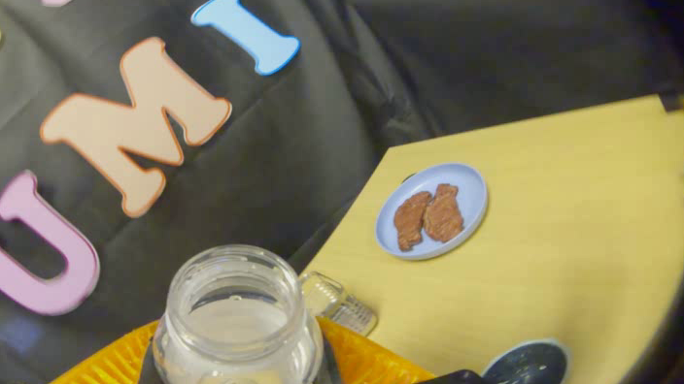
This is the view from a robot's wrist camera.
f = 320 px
I'm trying to figure out how much farther back pixel x=407, y=66 is than the pale blue plate near x=465, y=233. Any idea (inches)? Return JSON. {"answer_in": 26.0}
Please report the distance between the lens and pixel x=110, y=199. (Unit: inches) Return JSON. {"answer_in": 19.6}
Please report the distance between the lens and pixel x=239, y=310. (Unit: inches) Return JSON. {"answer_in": 4.0}
Could you figure out which of pixel x=246, y=224 and pixel x=470, y=259 is farther away? Return JSON. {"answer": "pixel x=246, y=224"}
